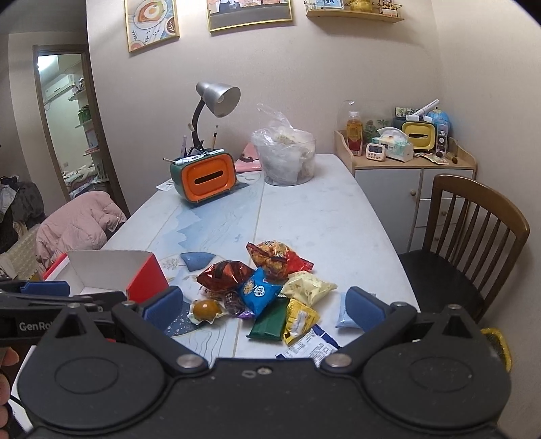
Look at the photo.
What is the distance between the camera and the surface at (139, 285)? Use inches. 14.0 inches
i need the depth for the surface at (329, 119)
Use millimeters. 1067 millimeters
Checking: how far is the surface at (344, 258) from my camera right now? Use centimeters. 49.1 centimeters
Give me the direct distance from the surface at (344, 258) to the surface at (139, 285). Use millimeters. 384 millimeters
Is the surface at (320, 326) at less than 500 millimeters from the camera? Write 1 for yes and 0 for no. 1
